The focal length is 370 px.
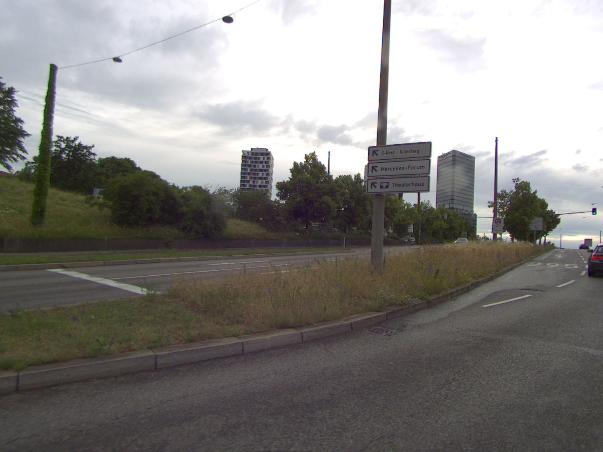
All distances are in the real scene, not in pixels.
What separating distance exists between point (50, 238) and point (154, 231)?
25.0 ft

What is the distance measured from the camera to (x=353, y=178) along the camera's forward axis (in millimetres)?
55483

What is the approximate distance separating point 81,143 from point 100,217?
40406mm

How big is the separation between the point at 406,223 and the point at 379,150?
2737 inches

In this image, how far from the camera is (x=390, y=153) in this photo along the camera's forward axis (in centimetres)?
1221

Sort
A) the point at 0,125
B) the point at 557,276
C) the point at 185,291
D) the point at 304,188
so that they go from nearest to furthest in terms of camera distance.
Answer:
the point at 185,291 → the point at 557,276 → the point at 0,125 → the point at 304,188

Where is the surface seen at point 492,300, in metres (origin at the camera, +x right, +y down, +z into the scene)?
(4.57, 1.73, 9.18)

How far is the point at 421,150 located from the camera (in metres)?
11.8

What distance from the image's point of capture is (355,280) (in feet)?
33.7

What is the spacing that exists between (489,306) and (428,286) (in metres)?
1.49

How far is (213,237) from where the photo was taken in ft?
106

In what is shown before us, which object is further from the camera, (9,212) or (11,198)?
(11,198)

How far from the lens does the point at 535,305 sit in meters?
8.55

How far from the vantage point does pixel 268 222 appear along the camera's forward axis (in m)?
41.1

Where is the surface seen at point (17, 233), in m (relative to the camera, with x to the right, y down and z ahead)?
(-16.45, 0.43, 20.55)

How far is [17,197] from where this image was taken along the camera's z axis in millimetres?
26163

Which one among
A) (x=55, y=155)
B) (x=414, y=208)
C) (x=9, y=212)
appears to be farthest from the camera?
(x=414, y=208)

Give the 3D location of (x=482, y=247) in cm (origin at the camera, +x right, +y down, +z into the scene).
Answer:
(1073, 123, 2273)

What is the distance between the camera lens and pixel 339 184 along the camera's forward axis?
48167mm

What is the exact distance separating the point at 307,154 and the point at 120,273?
3880cm

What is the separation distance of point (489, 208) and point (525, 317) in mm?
43388

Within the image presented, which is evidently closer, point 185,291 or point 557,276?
point 185,291

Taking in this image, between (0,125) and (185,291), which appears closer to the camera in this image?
(185,291)
